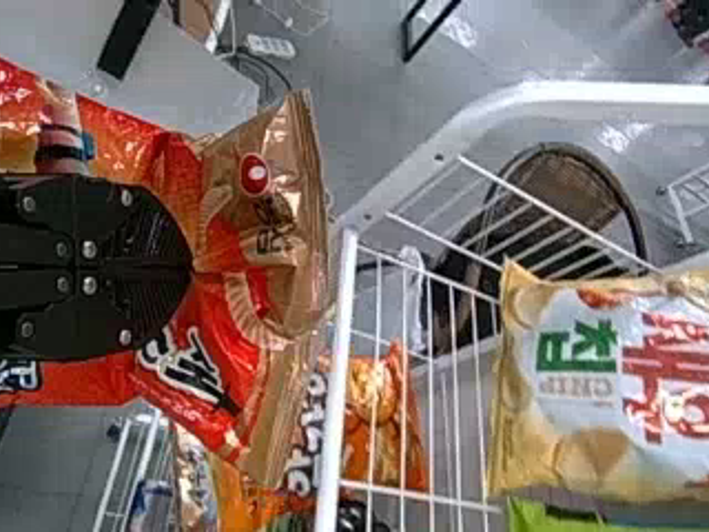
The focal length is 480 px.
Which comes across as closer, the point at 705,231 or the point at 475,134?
the point at 475,134

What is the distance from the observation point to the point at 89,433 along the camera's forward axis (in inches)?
39.10

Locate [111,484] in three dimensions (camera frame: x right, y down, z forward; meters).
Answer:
(-0.490, 0.441, 0.947)

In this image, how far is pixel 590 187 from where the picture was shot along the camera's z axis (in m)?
1.114

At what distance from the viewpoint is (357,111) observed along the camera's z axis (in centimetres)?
192.0

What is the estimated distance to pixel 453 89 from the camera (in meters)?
2.363

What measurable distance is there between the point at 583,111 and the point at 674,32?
5.833m

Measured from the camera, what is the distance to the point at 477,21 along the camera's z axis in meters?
2.808

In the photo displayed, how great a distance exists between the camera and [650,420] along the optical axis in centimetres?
28.3

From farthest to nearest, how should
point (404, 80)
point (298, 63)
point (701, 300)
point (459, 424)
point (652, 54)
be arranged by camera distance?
point (652, 54) > point (404, 80) > point (298, 63) > point (459, 424) > point (701, 300)

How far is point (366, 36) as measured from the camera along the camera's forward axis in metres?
2.169

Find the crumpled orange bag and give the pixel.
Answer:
(218, 320)

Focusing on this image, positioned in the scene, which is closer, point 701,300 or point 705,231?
point 701,300

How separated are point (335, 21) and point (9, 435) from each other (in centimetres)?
193.1

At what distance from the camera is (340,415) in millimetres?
292

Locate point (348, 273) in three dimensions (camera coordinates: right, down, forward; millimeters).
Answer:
(-4, 5, 341)

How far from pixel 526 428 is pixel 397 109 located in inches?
75.25

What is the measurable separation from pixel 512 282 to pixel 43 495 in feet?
3.274
